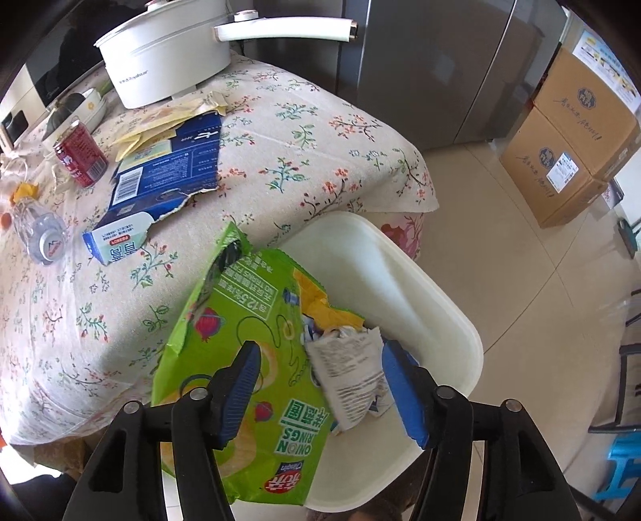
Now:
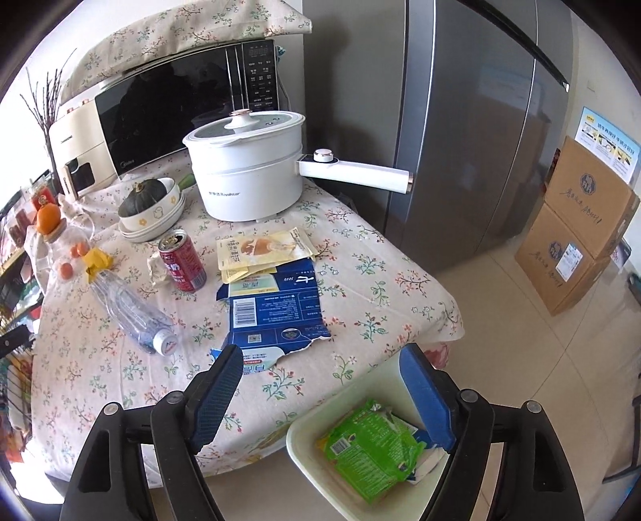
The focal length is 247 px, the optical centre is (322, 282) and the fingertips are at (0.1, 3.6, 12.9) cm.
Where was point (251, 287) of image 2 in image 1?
[142, 157]
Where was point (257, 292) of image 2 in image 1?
[146, 160]
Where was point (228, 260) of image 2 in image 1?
[121, 135]
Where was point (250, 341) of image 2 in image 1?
[119, 213]
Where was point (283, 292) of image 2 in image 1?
[175, 153]
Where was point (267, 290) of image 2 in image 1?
[158, 155]
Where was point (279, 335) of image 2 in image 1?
[154, 199]
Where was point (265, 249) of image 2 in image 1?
[166, 115]
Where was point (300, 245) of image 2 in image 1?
[208, 102]
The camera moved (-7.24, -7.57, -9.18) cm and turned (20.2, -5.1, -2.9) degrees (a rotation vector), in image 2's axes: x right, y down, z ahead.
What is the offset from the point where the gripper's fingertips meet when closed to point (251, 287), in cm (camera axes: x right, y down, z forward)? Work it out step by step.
Match in image 1: (142, 157)
Lens distortion: too large to triangulate
Depth by eye ≈ 33.4 cm
Right of the camera ≈ -9.8 cm
Down from the camera ≈ 0.7 cm
Offset = (right, down, depth) - fingertips = (-9.8, 0.7, 33.4) - (0.1, 3.6, 12.9) = (-9.9, -2.9, 20.5) cm
Would closing now pinch that exact spot? no
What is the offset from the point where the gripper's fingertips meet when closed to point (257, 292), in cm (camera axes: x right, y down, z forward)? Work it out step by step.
Match in image 1: (146, 160)
Lens distortion: too large to triangulate
Depth by eye ≈ 33.0 cm
Right of the camera ≈ -8.9 cm
Down from the camera ≈ 1.4 cm
Offset = (right, down, depth) - fingertips = (-8.9, 1.4, 33.0) - (0.1, 3.6, 12.9) = (-9.0, -2.2, 20.1) cm
Would closing now pinch that exact spot? no
